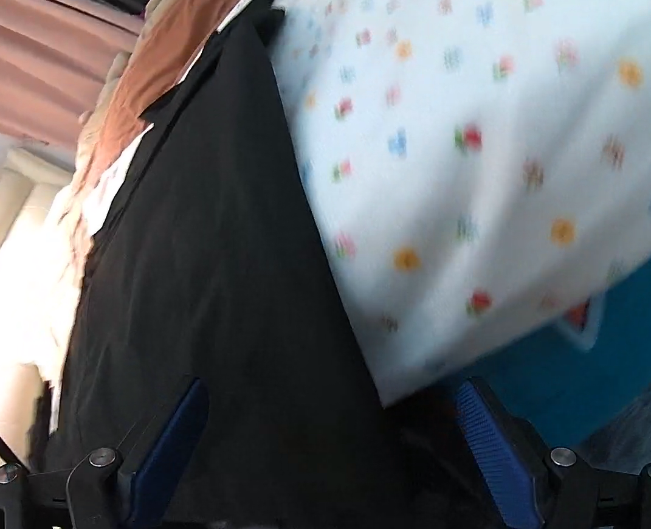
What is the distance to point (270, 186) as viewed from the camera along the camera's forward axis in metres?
0.170

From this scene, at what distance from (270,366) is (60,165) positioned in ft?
7.231

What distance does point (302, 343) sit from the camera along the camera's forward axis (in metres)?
0.134

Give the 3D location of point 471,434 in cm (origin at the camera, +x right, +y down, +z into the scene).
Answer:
(4.0, 4.6, 9.1)

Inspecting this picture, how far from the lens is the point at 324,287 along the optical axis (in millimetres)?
143

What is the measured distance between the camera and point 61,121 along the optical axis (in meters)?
1.521

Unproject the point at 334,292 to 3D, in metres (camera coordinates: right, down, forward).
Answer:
(0.003, 0.011, 0.143)

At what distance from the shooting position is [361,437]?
117mm

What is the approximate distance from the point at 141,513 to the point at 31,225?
201.4 cm

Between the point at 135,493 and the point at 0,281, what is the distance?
1846mm

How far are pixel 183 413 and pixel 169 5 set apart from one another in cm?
100.3

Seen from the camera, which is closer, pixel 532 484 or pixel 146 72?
pixel 532 484

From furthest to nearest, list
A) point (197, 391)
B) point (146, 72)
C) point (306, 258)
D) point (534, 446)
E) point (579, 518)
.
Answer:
point (146, 72), point (306, 258), point (197, 391), point (534, 446), point (579, 518)

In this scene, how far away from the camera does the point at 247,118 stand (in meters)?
0.199

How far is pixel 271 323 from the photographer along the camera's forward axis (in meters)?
0.140

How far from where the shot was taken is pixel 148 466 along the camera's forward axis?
6.9 cm

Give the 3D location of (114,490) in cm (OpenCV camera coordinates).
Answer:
(-4.5, 4.7, 6.1)

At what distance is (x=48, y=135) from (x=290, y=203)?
6.905 feet

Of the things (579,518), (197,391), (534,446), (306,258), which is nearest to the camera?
(579,518)

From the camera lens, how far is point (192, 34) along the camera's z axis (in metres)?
0.751

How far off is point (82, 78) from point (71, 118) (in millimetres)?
232

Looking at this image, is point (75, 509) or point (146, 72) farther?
point (146, 72)

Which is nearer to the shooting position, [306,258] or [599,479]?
[599,479]
